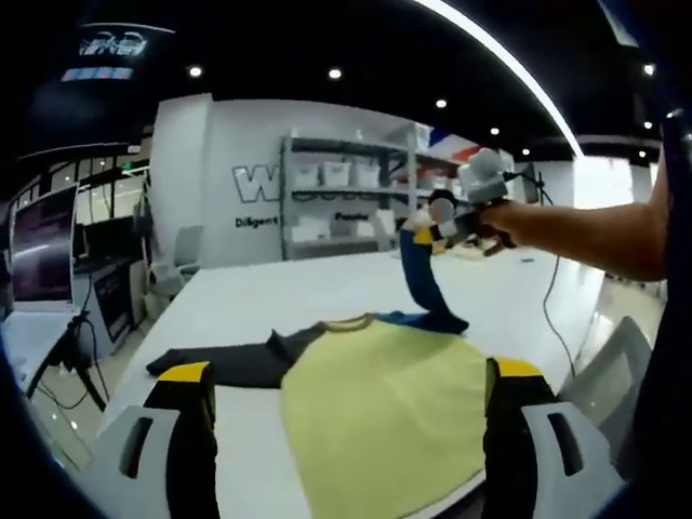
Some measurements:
Q: What's nearer the camera in this picture, point <174, 193> or point <435, 423>?
A: point <435, 423>
Q: what is distance of point <263, 301> to the camera
A: around 645 millimeters
Q: How much more depth does point <168, 283> have than point <315, 275>?
A: around 666 millimeters
Q: camera to point <161, 248> distance pls
A: around 1849 millimeters
Q: Looking at this photo, what's the depth of point <453, 323>?
A: around 466 millimeters
Q: Based on this photo, what's the distance between point <161, 248> and point <453, 323>?
A: around 2660 millimeters
Q: Could you tell me how far apart point <315, 275> and point <174, 193> really are?
A: around 2093 millimeters
